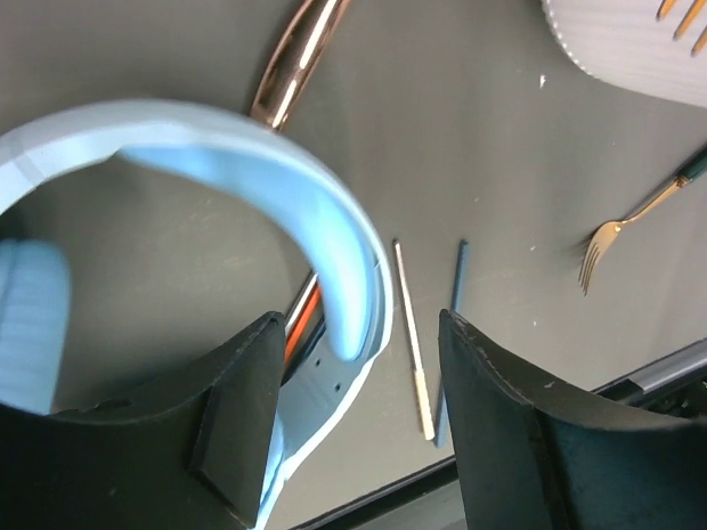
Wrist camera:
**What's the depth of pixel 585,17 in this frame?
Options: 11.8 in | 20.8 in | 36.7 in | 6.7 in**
6.7 in

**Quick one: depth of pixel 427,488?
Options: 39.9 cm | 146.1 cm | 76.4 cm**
39.9 cm

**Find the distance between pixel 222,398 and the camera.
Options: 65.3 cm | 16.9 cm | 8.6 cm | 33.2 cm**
8.6 cm

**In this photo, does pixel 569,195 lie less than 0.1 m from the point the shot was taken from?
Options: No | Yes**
No

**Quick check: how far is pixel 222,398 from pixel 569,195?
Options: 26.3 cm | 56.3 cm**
26.3 cm

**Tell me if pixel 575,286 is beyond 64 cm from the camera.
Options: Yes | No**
No

